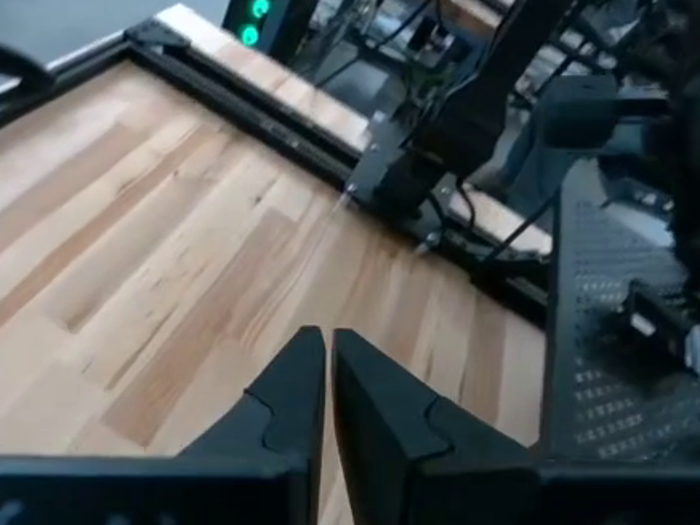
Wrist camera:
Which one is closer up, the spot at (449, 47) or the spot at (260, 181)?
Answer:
spot at (260, 181)
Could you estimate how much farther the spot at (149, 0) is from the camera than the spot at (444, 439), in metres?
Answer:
2.293
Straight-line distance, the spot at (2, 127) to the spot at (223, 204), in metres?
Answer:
0.215
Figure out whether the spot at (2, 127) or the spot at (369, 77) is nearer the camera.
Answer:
spot at (2, 127)
